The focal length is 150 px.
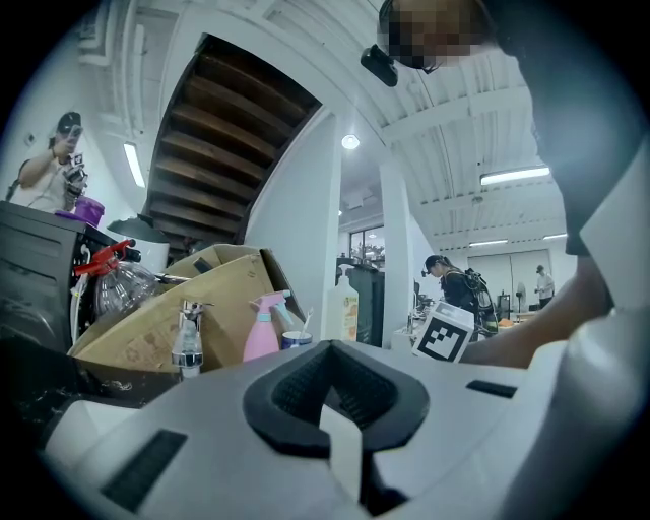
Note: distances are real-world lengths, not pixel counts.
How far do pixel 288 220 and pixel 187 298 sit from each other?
108.5 centimetres

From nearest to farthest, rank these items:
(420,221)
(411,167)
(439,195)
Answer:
(411,167) < (439,195) < (420,221)

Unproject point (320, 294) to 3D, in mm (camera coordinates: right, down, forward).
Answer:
(-34, 176, 815)

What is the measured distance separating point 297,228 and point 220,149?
4.105 ft

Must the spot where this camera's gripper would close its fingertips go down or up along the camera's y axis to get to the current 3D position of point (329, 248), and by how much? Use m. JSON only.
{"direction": "up", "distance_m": 0.130}

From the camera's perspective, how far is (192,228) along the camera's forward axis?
1673 millimetres

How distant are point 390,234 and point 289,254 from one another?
40.25 inches

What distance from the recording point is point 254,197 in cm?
167.6

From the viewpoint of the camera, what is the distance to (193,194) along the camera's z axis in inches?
53.72

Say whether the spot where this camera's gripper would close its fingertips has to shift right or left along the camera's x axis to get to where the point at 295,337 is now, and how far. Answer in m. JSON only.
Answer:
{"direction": "left", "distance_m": 0.084}

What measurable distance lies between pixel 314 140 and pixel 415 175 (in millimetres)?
1690

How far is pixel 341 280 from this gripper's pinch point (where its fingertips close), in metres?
0.394

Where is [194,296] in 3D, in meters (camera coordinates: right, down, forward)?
(-0.259, 0.068, 0.241)

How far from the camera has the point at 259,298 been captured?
30.7 cm

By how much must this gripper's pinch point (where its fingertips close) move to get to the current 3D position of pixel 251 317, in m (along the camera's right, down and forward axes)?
(-0.177, 0.072, 0.203)

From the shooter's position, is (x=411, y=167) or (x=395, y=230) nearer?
(x=395, y=230)

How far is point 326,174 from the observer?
1007mm

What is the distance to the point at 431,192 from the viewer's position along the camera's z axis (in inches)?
91.67

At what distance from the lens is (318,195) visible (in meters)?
1.016

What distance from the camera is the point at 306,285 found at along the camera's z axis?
0.912m

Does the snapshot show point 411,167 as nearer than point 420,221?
Yes

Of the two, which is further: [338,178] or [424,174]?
[424,174]

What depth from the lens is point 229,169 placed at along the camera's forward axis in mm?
1349

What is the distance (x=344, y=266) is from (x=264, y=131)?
60.56 inches

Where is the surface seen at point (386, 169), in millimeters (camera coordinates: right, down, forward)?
(733, -1138, 1642)

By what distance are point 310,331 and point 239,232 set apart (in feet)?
5.921

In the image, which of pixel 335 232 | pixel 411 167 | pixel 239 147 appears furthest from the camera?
pixel 411 167
